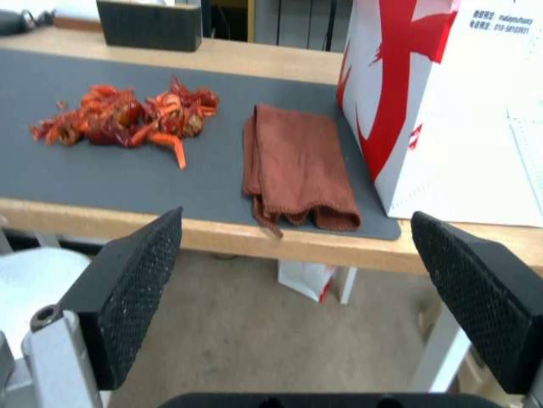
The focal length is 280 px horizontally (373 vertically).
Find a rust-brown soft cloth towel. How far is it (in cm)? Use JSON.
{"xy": [294, 174], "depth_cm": 32.7}
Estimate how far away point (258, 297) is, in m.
1.124
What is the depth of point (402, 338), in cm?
105.8
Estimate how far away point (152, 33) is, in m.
0.681
